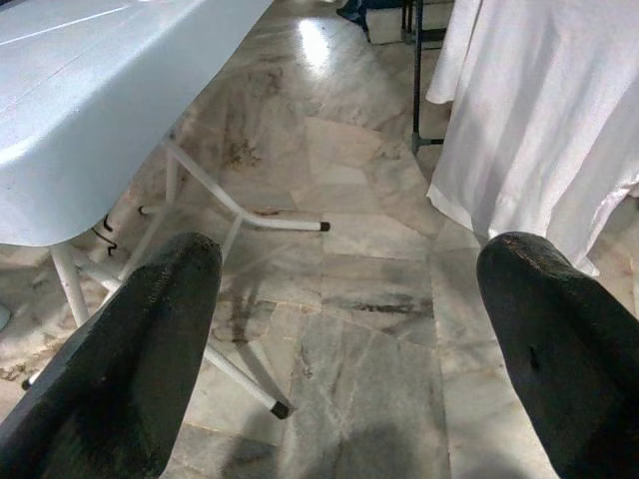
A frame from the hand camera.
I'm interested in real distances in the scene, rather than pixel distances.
**Question:** What is the direct line distance between point (449, 439) and point (352, 277)?
**Answer:** 41.7 centimeters

**Question:** Estimate the distance between the camera and point (551, 46).
**Answer:** 71.4 centimeters

**Question:** How far does the camera sit from point (585, 49)?
**Answer:** 67.1 centimeters

**Question:** Relative to point (153, 92), how far back does point (449, 439) sit?
**Answer:** 54.4 centimeters

**Question:** How far does the camera sit from point (419, 423)?
**Answer:** 79.0 centimeters

**Question:** From where this photo was taken, how far away is point (352, 277)?
**Answer:** 102.5 centimeters

